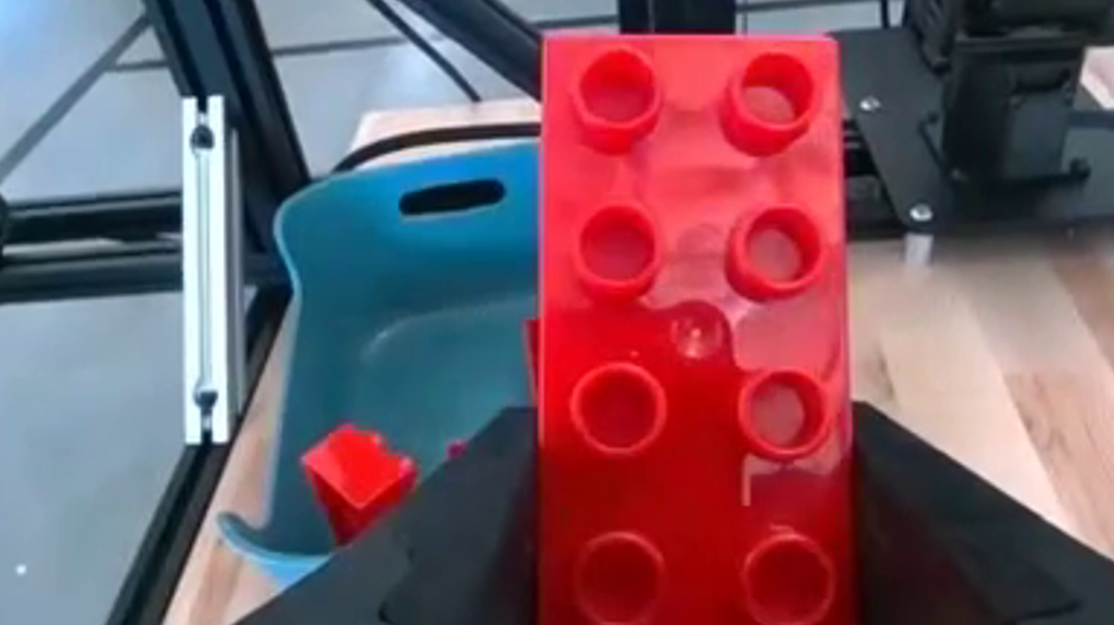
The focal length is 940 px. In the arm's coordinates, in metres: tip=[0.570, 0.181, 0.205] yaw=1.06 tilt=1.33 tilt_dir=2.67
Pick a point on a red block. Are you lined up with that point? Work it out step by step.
Red block: pixel (693, 344)
Going straight down, the gripper lands at: (666, 449)
Offset right in the picture ≈ 0.004 m
Offset up in the picture ≈ -0.003 m
Picture right, in the arm's axes = (cos(yaw), sin(yaw)) = (cos(1.06), sin(1.06)) = (0.489, 0.872)
Picture up, in the arm's axes = (-sin(yaw), cos(yaw)) = (-0.872, 0.489)
Move = offset right · picture right + offset up · picture up = 0.004 · (0.489, 0.872) + (-0.003) · (-0.872, 0.489) = (0.005, 0.002) m
Target = tip + move = (0.570, 0.181) + (0.005, 0.002) = (0.575, 0.183) m
Length of the move = √(0.005² + 0.002²) = 0.005 m
Lined up (within 0.02 m)? 0.005 < 0.02, so yes
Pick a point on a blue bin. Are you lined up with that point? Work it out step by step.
Blue bin: pixel (394, 315)
Going straight down, the gripper lands at: (666, 449)
Offset right in the picture ≈ -0.121 m
Offset up in the picture ≈ 0.271 m
Picture right, in the arm's axes = (cos(yaw), sin(yaw)) = (cos(1.06), sin(1.06)) = (0.489, 0.872)
Picture up, in the arm's axes = (-sin(yaw), cos(yaw)) = (-0.872, 0.489)
Move = offset right · picture right + offset up · picture up = -0.121 · (0.489, 0.872) + 0.271 · (-0.872, 0.489) = (-0.295, 0.027) m
Target = tip + move = (0.570, 0.181) + (-0.295, 0.027) = (0.275, 0.208) m
Length of the move = √((-0.295)² + 0.027²) = 0.296 m
Lined up (within 0.02 m)? 0.296 ≥ 0.02, so no
